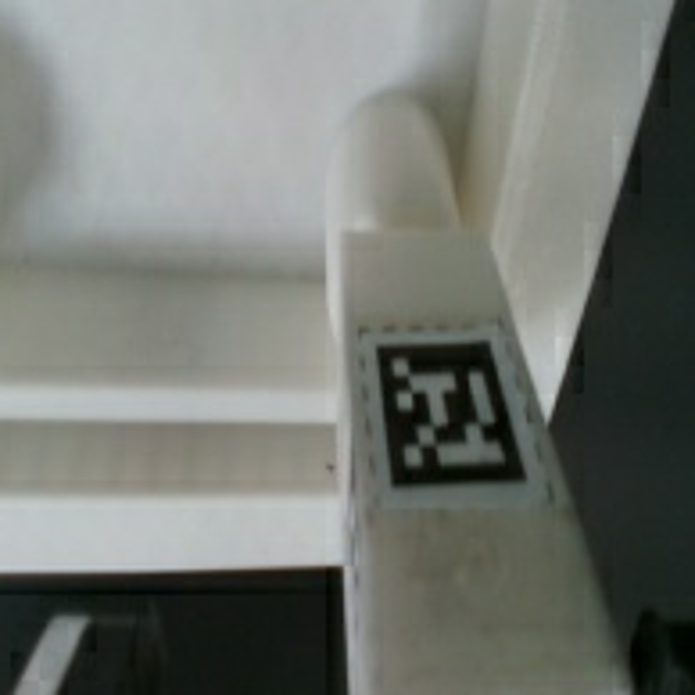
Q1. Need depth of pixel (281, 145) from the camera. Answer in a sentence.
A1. The range from the camera to pixel (281, 145) is 0.146 m.

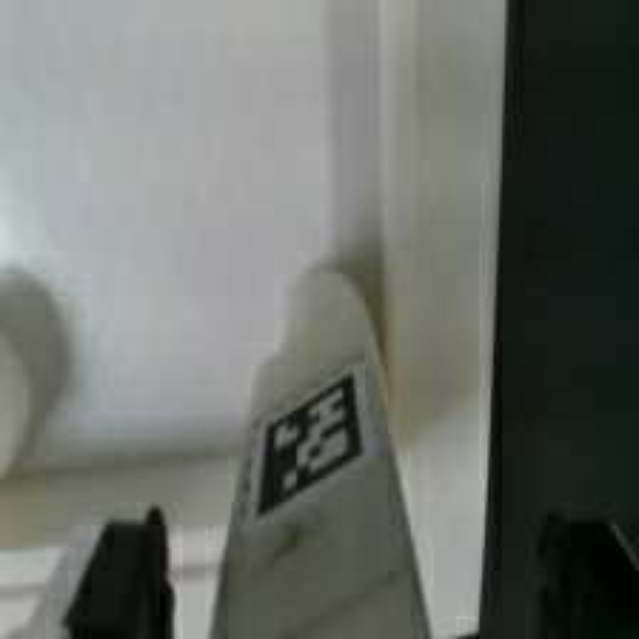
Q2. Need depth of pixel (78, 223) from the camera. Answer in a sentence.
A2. The range from the camera to pixel (78, 223) is 0.142 m.

